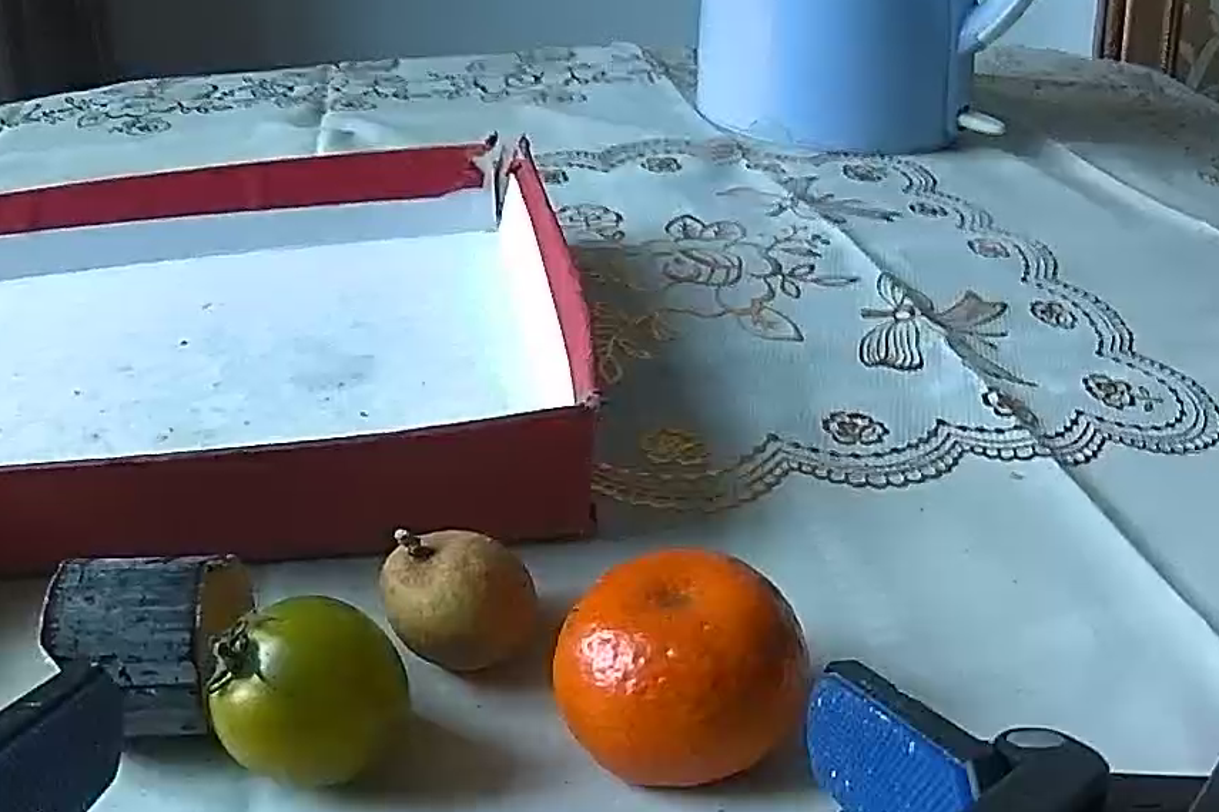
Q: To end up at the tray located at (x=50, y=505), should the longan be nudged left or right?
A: Left.
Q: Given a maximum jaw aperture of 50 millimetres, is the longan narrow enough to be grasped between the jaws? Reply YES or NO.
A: YES.
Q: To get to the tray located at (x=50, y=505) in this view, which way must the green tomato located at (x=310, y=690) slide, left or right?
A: Left.
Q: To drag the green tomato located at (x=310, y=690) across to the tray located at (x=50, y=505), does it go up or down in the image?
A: Up.
